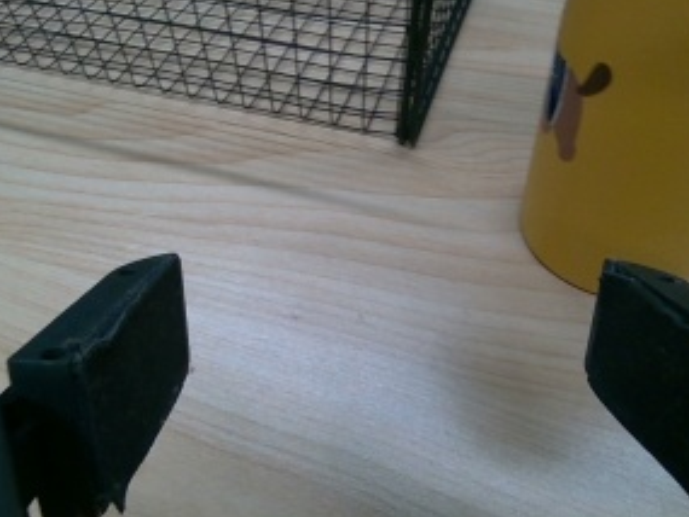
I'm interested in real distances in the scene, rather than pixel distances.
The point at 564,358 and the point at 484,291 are 31 millimeters apart.
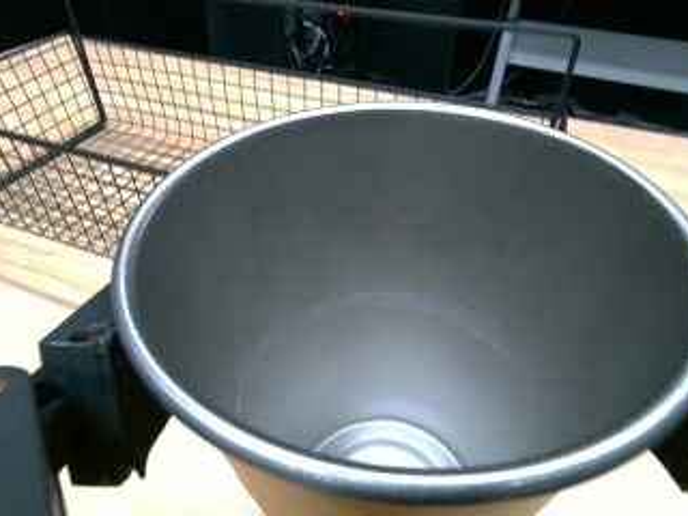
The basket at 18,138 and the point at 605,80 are 2087 millimeters apart.
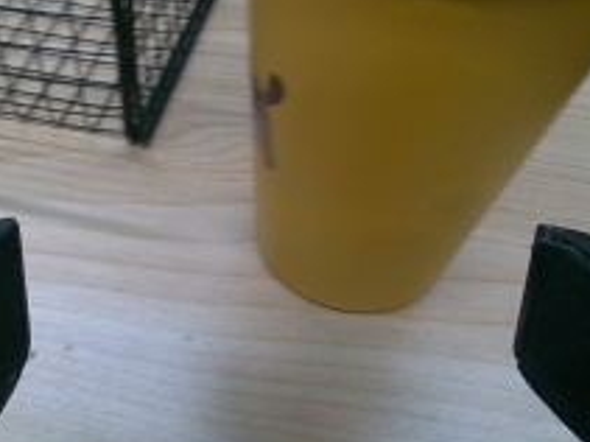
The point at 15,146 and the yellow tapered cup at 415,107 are 151 millimeters apart.
